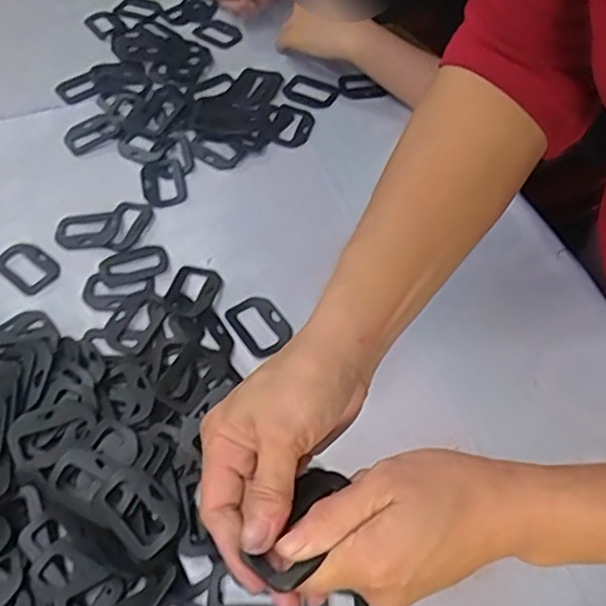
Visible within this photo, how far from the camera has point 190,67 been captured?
0.78m

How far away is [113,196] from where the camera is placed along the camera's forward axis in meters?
0.68

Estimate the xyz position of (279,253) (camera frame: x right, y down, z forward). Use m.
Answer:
(-0.022, -0.047, 0.613)

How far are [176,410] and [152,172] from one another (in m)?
0.29

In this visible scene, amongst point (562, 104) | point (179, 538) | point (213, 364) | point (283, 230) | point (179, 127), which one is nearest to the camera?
point (562, 104)

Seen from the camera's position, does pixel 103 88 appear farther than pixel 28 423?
Yes

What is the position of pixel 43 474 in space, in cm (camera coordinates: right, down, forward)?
(-18.7, 12.4, 47.1)

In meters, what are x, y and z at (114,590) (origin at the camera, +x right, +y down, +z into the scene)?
(-0.124, 0.191, 0.428)

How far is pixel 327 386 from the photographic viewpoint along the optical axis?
306 mm

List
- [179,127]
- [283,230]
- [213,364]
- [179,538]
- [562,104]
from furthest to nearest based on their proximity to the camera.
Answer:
[179,127] > [283,230] > [213,364] > [179,538] > [562,104]

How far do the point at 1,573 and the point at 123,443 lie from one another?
11.1 cm

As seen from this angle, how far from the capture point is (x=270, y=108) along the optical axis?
736 millimetres

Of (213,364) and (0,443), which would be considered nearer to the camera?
(0,443)

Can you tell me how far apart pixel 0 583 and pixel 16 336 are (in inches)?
8.25

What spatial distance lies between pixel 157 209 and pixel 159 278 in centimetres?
9.1

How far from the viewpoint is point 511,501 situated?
0.28 m

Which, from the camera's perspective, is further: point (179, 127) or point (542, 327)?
point (179, 127)

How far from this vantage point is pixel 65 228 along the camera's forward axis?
25.33 inches

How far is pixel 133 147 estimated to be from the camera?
0.71m

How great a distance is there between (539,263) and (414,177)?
11.08 inches

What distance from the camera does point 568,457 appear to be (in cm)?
49.6

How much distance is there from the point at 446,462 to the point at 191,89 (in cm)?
59.9

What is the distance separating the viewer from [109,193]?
2.219 feet
